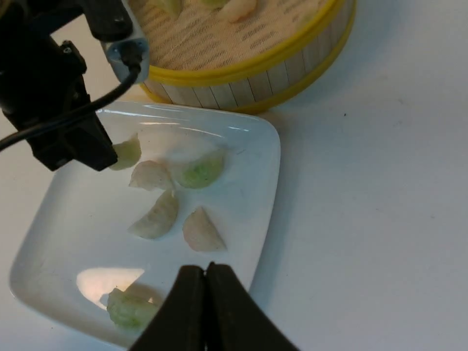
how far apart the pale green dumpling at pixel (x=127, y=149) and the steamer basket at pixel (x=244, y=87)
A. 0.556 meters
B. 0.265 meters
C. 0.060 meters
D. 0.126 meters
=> D
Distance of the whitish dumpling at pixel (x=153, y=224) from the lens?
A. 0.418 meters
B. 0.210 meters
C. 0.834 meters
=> A
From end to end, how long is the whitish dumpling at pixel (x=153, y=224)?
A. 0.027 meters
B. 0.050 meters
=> B
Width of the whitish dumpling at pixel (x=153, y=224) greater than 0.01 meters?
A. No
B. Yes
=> B
